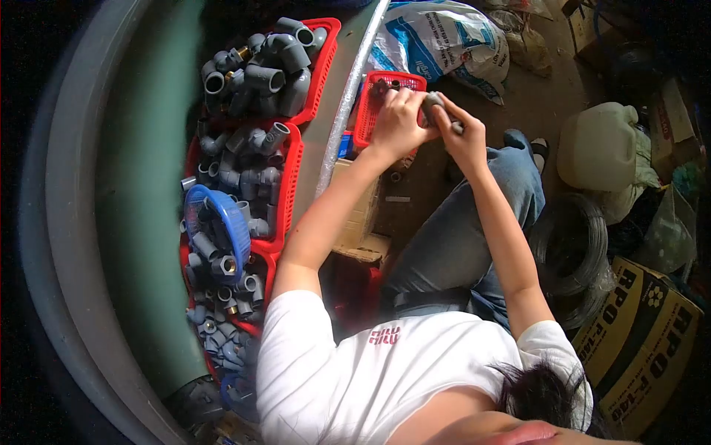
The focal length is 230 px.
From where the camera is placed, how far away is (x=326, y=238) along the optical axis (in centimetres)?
33.9

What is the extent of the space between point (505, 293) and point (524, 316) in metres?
0.066

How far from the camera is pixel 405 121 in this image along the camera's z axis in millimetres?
315

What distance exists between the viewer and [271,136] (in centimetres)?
27.9

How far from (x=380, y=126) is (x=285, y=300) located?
29.1cm

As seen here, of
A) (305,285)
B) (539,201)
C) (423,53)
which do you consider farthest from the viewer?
(423,53)

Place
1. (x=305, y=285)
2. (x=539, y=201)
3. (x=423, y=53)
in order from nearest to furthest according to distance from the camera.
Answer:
(x=305, y=285), (x=539, y=201), (x=423, y=53)

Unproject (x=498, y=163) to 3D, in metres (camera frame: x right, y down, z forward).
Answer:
(0.234, -0.117, 0.349)

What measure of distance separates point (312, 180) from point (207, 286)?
31.8 centimetres

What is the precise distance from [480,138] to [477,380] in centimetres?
33.2

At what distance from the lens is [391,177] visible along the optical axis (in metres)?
0.973

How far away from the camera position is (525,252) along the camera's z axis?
306 mm

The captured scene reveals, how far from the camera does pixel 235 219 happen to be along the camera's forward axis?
0.938 feet

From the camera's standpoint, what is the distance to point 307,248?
327 millimetres

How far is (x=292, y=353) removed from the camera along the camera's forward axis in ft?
0.671

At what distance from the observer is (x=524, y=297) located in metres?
0.288

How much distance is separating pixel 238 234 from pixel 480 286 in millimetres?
466

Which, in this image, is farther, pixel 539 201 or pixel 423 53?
pixel 423 53

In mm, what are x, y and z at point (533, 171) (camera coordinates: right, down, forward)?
(320, -111, 344)

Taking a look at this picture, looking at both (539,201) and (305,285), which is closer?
(305,285)

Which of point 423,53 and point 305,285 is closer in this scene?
point 305,285

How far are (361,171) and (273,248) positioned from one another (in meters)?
0.183

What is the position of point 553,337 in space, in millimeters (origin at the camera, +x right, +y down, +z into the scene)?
(254, 149, 206)
